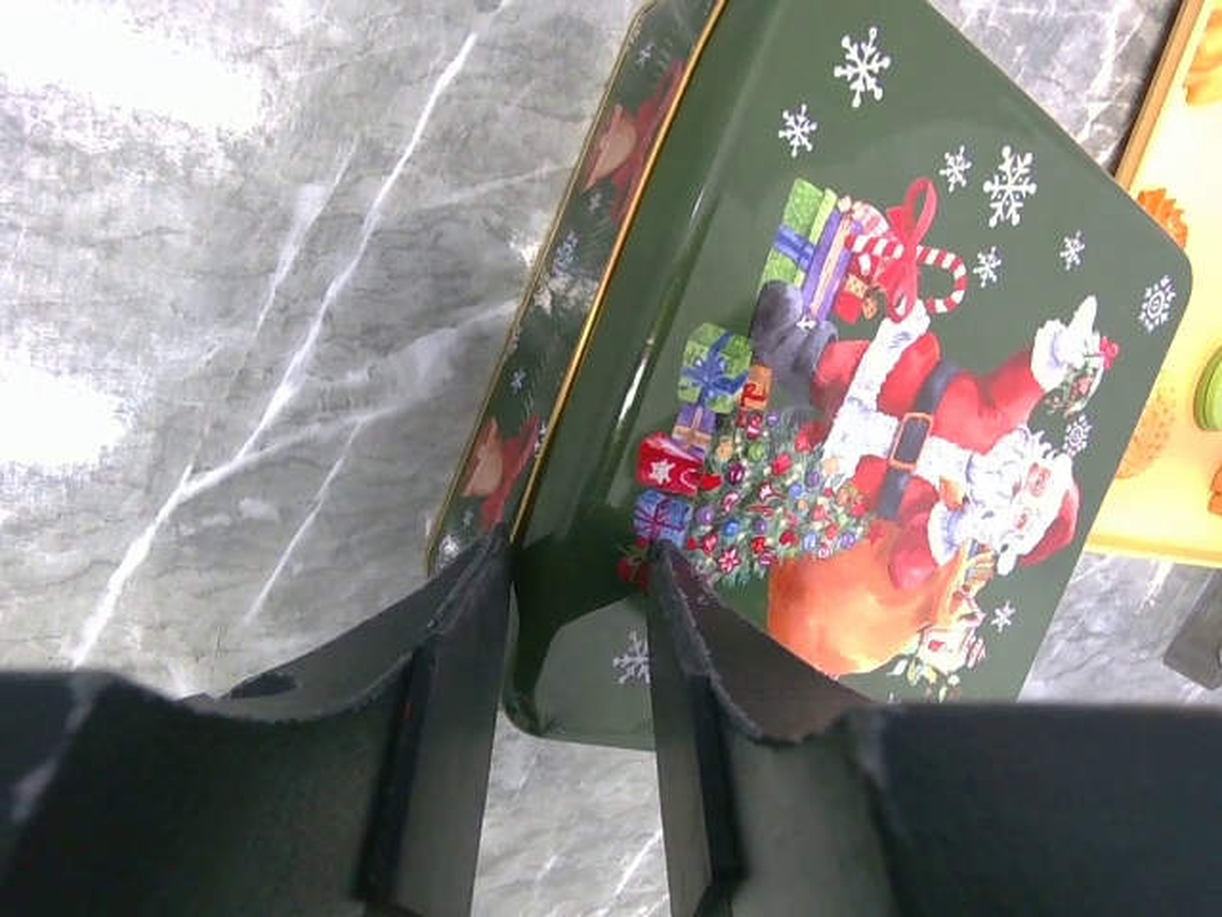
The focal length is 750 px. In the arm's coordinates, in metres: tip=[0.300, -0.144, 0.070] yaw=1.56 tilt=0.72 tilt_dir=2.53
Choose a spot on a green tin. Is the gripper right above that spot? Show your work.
Green tin: pixel (821, 218)
Spot straight below the gripper: (578, 552)
Gap right in the image ~ 0.051 m
Gap up in the image ~ 0.065 m
Image right, in the arm's axes = (cos(yaw), sin(yaw)) = (cos(1.56), sin(1.56)) = (0.011, 1.000)
Image up, in the arm's axes = (-sin(yaw), cos(yaw)) = (-1.000, 0.011)
Move = gap right * image right + gap up * image up = 0.051 * (0.011, 1.000) + 0.065 * (-1.000, 0.011) = (-0.064, 0.052) m
New position = tip + move = (0.300, -0.144) + (-0.064, 0.052) = (0.236, -0.092) m
Distance to move = sqrt((-0.064)**2 + 0.052**2) = 0.082 m
Lined up (within 0.02 m)? 0.082 >= 0.02, so no
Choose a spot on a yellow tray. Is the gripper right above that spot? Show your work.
Yellow tray: pixel (1156, 514)
Spot straight below the gripper: (578, 552)
Gap right in the image ~ 0.325 m
Gap up in the image ~ -0.064 m (measured in the arm's xy plane; from this camera angle, the point appears above the landing spot)
Image right, in the arm's axes = (cos(yaw), sin(yaw)) = (cos(1.56), sin(1.56)) = (0.011, 1.000)
Image up, in the arm's axes = (-sin(yaw), cos(yaw)) = (-1.000, 0.011)
Move = gap right * image right + gap up * image up = 0.325 * (0.011, 1.000) + (-0.064) * (-1.000, 0.011) = (0.068, 0.324) m
New position = tip + move = (0.300, -0.144) + (0.068, 0.324) = (0.368, 0.180) m
Distance to move = sqrt(0.068**2 + 0.324**2) = 0.331 m
Lined up (within 0.02 m)? 0.331 >= 0.02, so no
